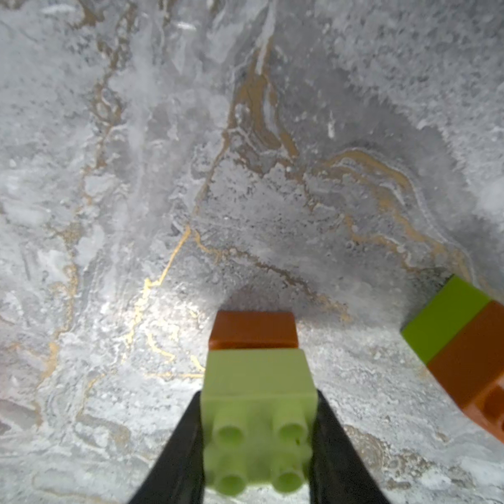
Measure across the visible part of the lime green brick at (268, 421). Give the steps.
Actual size ≈ 3.2 cm
Edge pixels: (201, 423), (314, 421)
Size in pixels = sqrt((314 - 201)^2 + (423 - 421)^2) = 113 px
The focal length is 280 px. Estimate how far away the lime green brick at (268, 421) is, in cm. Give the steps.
Depth = focal length * actual size / size in pixels = 280 * 3.2 / 113 = 7.9 cm
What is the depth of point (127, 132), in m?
0.095
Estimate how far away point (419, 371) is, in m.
0.125
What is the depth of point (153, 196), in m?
0.101
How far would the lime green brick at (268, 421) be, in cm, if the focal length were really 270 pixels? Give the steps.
Depth = focal length * actual size / size in pixels = 270 * 3.2 / 113 = 7.6 cm
